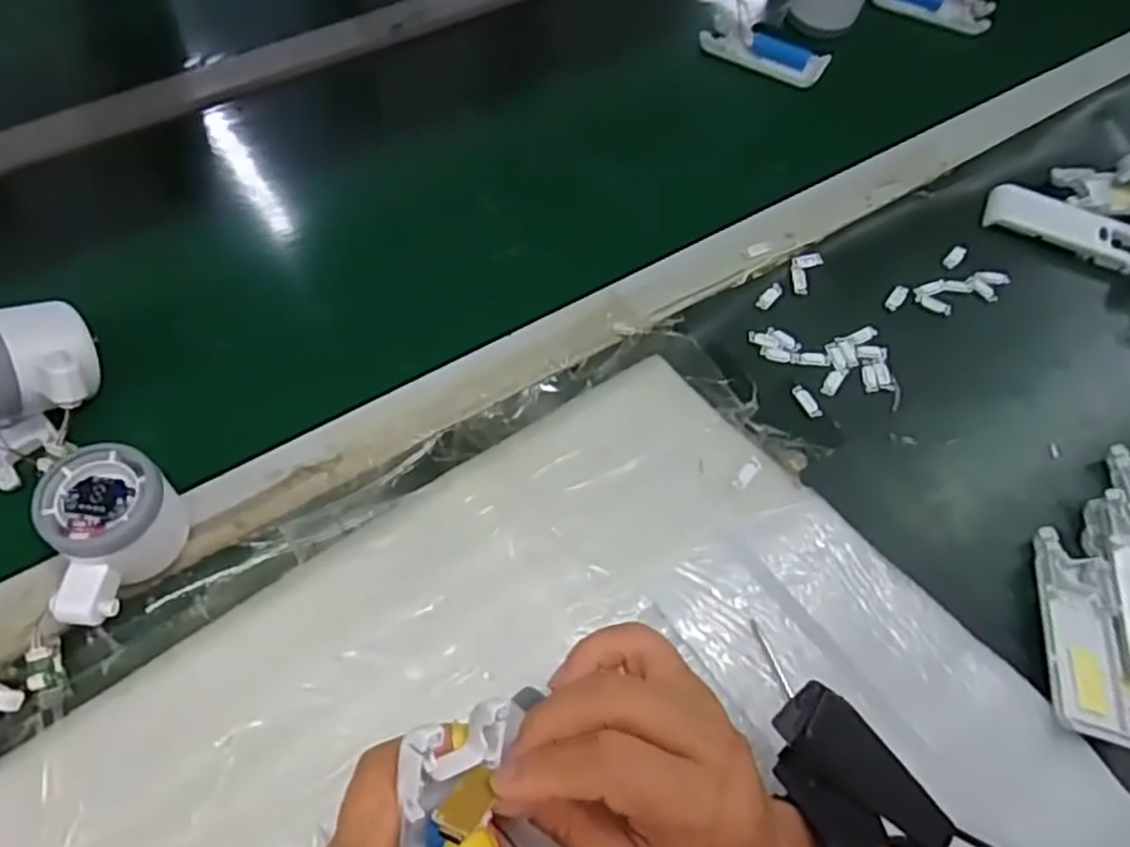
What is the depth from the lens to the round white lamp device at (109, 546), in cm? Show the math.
Edges: (100, 443), (100, 625)
Real size across the view ≈ 9.2 cm
Size in pixels = 625 - 443 = 182 px
Focal length ≈ 750 px
Depth = focal length * real size / size in pixels = 750 * 9.2 / 182 = 37.9 cm
